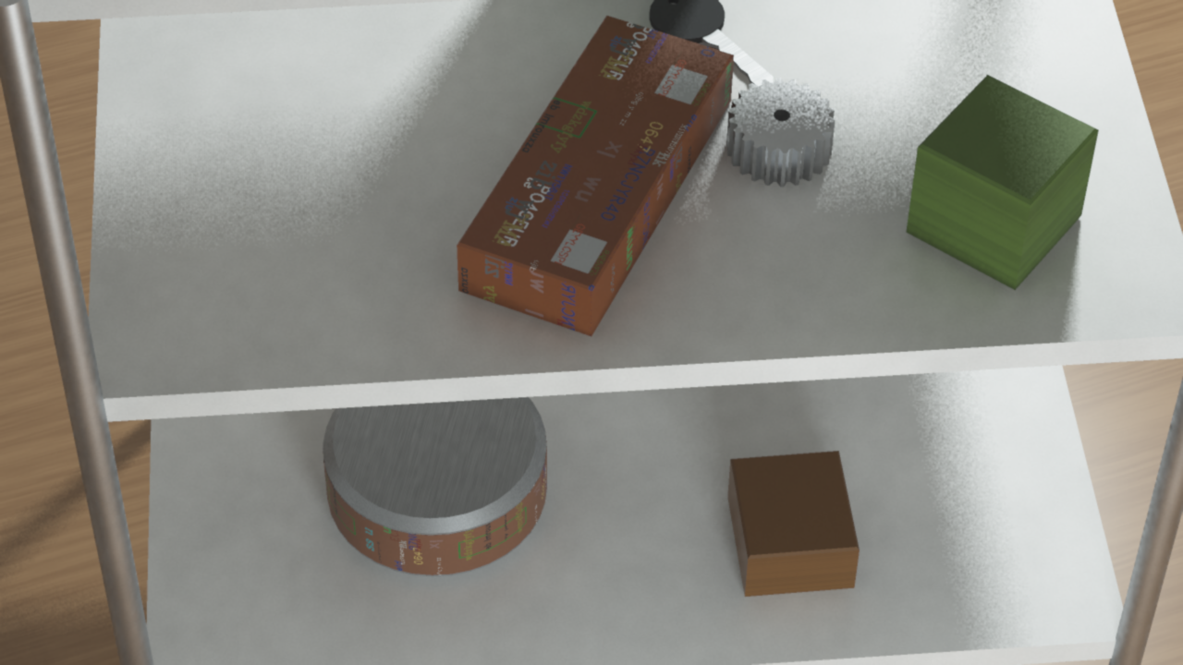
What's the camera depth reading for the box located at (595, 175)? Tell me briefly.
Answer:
Maybe 94.4 cm.
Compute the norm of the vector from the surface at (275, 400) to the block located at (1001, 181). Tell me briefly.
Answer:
Somewhere around 24.4 cm.
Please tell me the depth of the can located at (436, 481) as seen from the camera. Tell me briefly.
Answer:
The depth is 106.7 cm.
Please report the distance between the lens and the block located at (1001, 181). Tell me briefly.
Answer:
The depth is 91.8 cm.
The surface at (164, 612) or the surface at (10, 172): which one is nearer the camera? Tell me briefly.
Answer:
The surface at (164, 612) is the nearer one.
